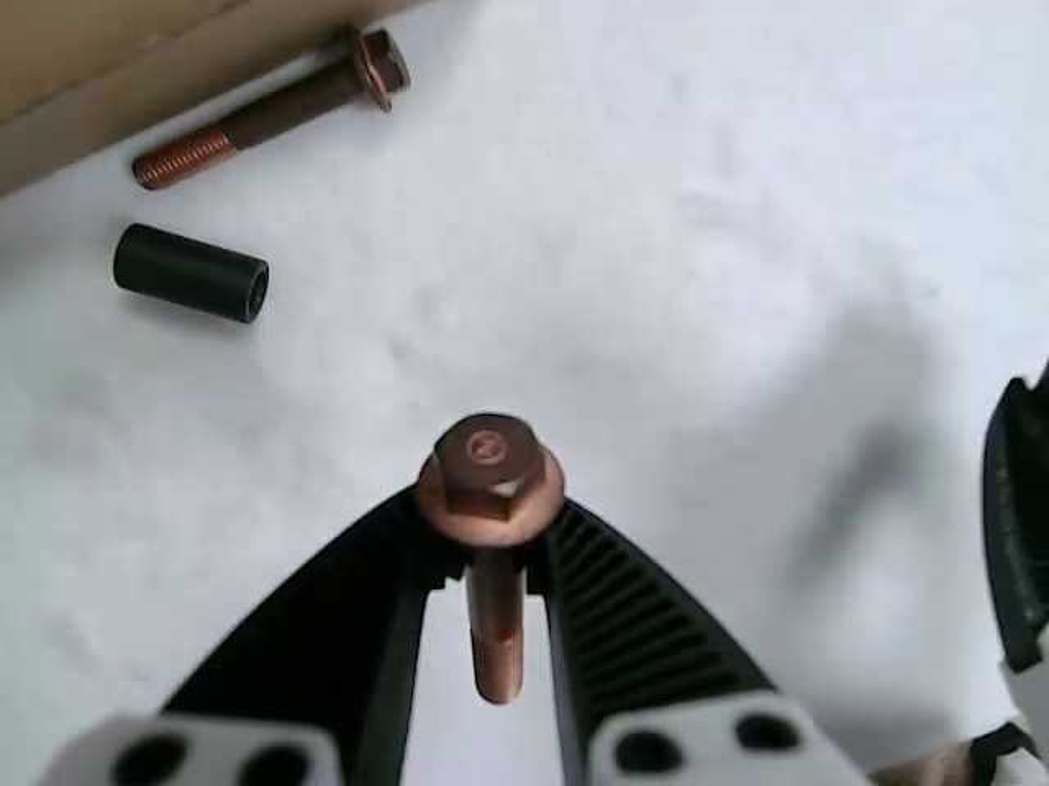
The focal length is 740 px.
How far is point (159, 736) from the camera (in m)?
0.074
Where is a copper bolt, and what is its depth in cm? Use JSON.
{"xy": [489, 478], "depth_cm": 11.2}
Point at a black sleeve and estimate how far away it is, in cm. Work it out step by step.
Position in the image: (190, 272)
Edges: (181, 306), (199, 241)
Size in the image = sqrt((199 - 181)^2 + (306 - 241)^2) = 67 px
Actual size: about 1.8 cm
Distance = focal length * actual size / size in the image = 740 * 1.8 / 67 = 19.9 cm
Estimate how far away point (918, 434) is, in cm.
22.7
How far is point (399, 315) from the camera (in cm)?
21.3
